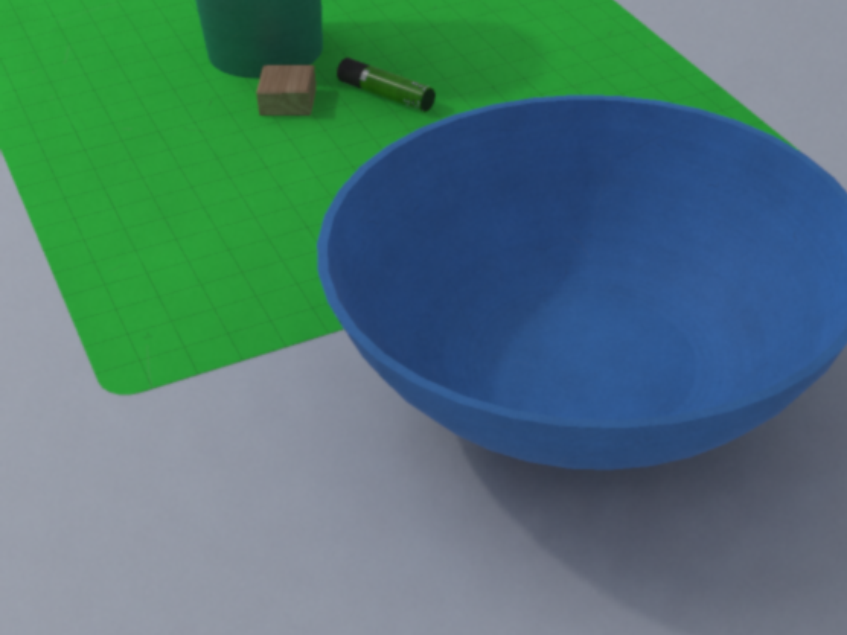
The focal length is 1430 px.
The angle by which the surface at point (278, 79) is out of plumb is 90°.
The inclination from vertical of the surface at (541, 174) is 34°.
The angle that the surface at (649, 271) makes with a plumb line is 53°.
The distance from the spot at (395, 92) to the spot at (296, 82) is 4.0 cm.
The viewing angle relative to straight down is 51°.
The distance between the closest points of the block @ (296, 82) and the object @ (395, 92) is 0.9 cm.
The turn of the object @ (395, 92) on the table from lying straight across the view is 38°.
